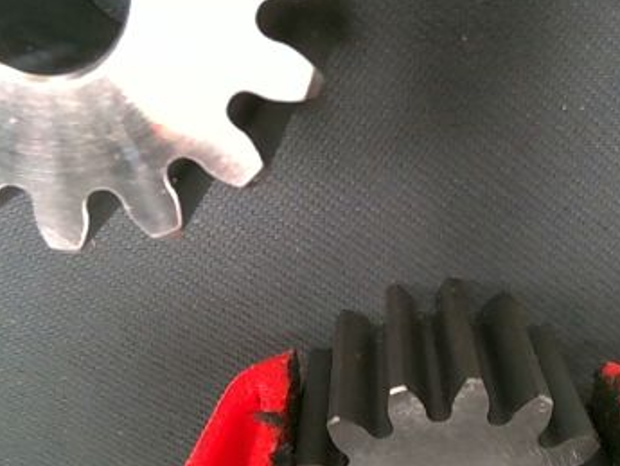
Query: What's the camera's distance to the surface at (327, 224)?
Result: 10.0 centimetres
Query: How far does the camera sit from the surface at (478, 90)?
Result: 9.0 centimetres
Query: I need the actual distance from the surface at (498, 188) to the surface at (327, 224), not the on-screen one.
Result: 2.5 centimetres
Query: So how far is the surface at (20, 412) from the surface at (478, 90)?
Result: 8.9 centimetres
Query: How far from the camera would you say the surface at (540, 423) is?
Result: 7.6 centimetres
